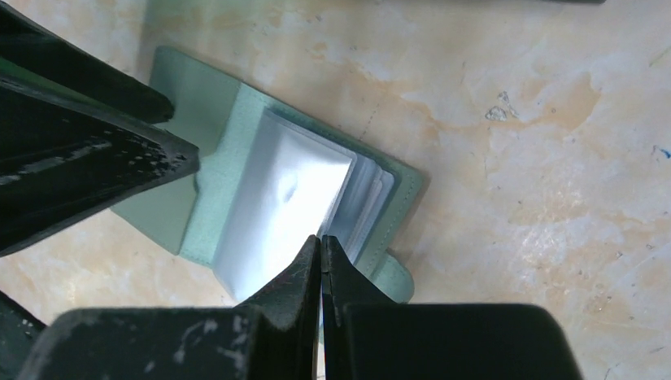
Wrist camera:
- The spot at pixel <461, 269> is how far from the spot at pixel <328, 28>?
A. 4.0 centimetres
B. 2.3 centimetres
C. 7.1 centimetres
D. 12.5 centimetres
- D.
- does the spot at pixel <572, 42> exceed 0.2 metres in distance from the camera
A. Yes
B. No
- B.
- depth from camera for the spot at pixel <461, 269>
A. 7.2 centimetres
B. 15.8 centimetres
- B.
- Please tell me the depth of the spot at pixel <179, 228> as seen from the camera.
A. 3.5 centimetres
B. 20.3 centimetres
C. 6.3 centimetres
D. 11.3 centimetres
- B.
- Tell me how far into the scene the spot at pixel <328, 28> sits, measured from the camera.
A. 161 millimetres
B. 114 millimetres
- A.
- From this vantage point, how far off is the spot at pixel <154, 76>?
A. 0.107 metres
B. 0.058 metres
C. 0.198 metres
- C.
